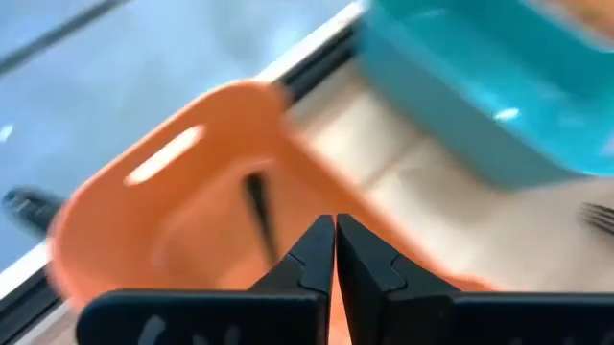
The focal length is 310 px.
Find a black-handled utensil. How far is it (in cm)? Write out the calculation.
Location: (254, 180)
Endpoints: (253, 174), (268, 259)
Apparent size = sqrt((268 - 253)**2 + (259 - 174)**2) = 86 px
Physical size ~ 6.3 cm
Depth = focal length * physical size / apparent size = 310 * 6.3 / 86 = 22.7 cm
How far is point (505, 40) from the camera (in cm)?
27.3
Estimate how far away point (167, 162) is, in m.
0.185
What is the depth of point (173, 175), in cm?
19.5
